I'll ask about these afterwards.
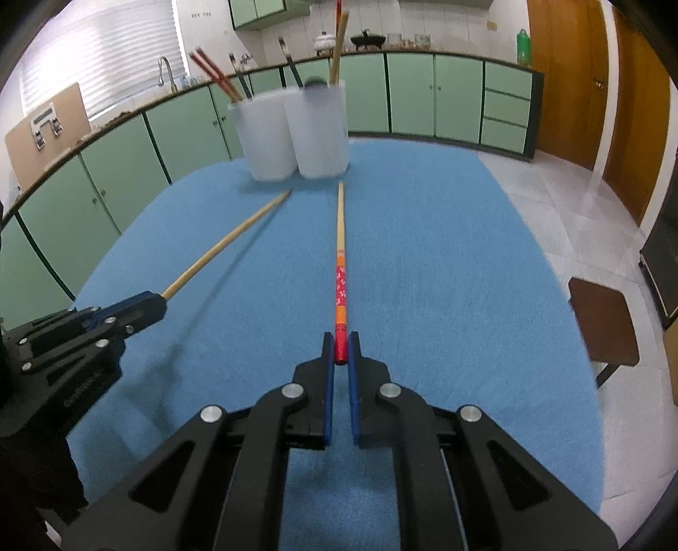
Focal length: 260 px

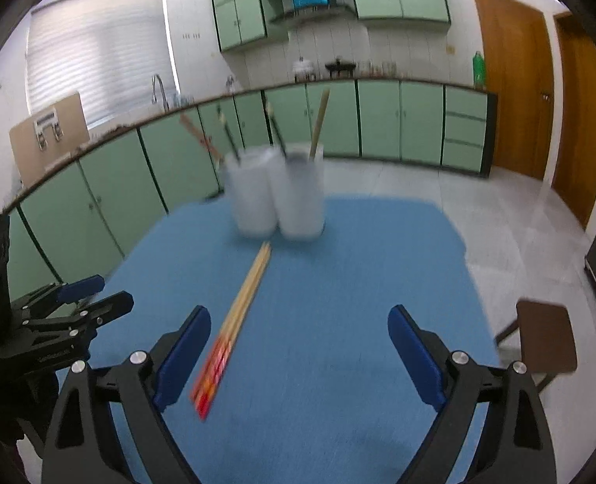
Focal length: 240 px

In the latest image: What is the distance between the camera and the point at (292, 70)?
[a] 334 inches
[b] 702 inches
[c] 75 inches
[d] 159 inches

[c]

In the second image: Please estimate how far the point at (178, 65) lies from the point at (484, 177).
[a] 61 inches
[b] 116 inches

[b]

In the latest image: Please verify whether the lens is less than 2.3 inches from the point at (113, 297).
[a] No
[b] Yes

[a]

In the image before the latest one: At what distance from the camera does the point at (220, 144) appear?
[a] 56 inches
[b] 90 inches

[a]

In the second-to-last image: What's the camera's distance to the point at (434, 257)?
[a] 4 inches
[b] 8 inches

[b]

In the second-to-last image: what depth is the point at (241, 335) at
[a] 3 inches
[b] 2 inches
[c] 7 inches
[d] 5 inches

[c]

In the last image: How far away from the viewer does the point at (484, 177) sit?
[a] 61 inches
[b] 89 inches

[a]

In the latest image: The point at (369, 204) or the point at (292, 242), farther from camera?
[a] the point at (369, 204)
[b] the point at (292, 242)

[a]

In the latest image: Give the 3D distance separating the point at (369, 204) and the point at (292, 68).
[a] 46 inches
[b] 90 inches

[b]

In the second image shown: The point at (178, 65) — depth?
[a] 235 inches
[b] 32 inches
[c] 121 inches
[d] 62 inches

[d]

